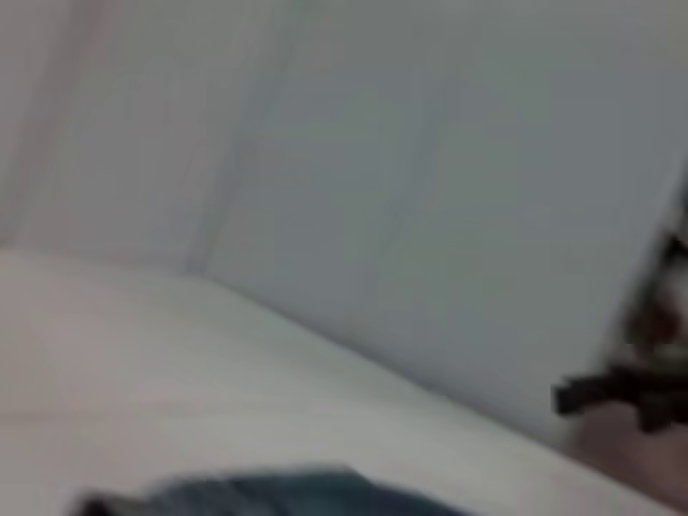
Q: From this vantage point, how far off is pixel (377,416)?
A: About 74.6 centimetres.
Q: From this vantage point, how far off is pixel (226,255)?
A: About 123.7 centimetres.
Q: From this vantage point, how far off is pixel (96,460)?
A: About 43.9 centimetres.
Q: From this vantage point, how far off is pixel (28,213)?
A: About 98.8 centimetres.
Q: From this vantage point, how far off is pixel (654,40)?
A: About 89.6 centimetres.
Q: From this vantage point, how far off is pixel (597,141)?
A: About 91.8 centimetres.
